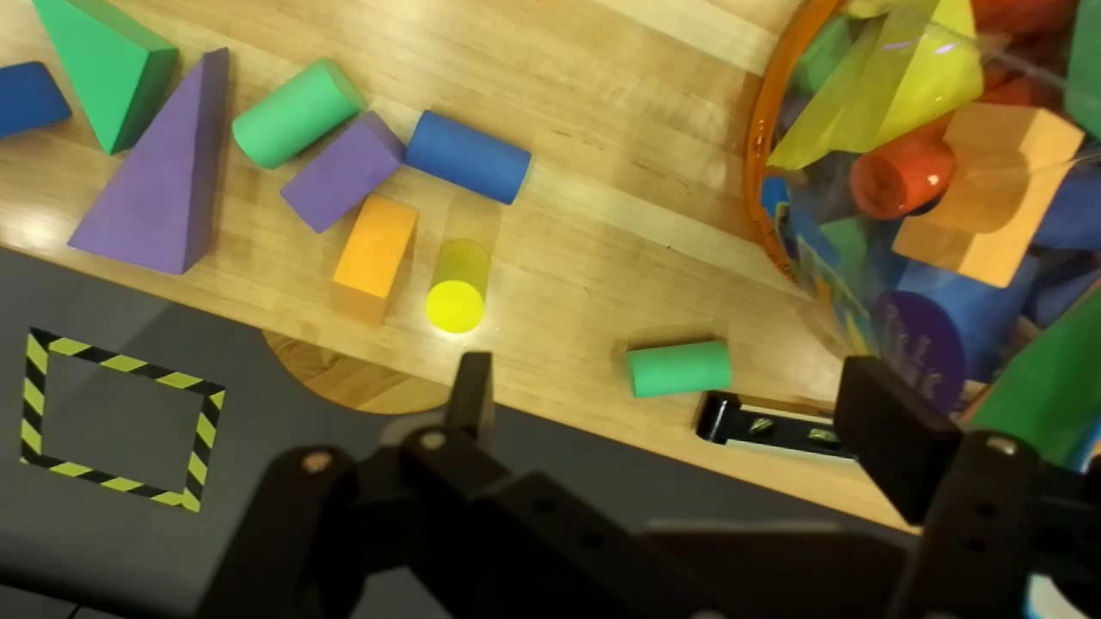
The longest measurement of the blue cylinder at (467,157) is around 7.3 cm.
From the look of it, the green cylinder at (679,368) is 47.2 cm from the camera.
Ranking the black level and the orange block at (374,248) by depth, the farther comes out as the black level.
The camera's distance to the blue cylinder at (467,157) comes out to 39.2 cm.
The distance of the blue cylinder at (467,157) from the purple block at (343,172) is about 8.1 cm.
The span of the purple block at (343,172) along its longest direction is 8.1 cm.
